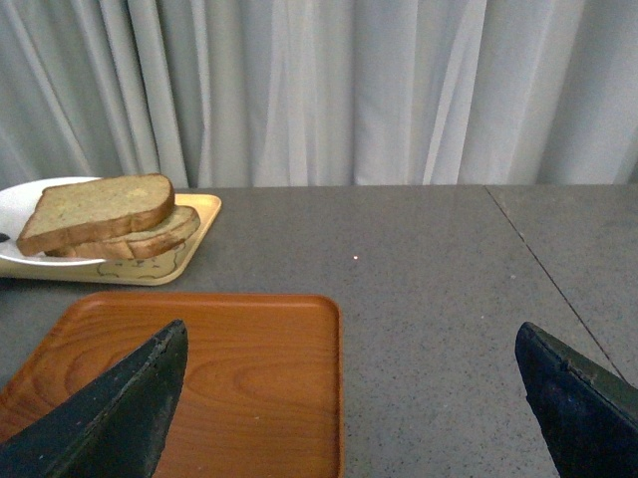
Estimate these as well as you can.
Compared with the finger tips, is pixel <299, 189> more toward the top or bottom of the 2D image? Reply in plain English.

Pixel <299, 189> is closer to the top edge than the finger tips.

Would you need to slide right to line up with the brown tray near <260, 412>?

no

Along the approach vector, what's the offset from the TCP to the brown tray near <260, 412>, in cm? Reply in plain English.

It's 14.5 cm.

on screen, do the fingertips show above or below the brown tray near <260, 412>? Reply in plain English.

The fingertips appear above the brown tray near <260, 412> in the photo.

